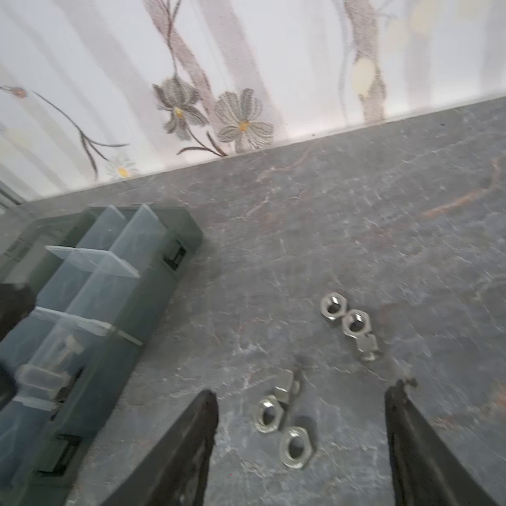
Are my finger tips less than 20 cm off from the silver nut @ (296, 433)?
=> Yes.
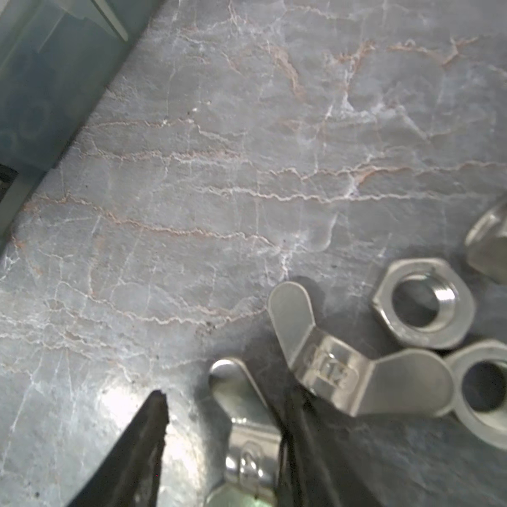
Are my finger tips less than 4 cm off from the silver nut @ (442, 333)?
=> No.
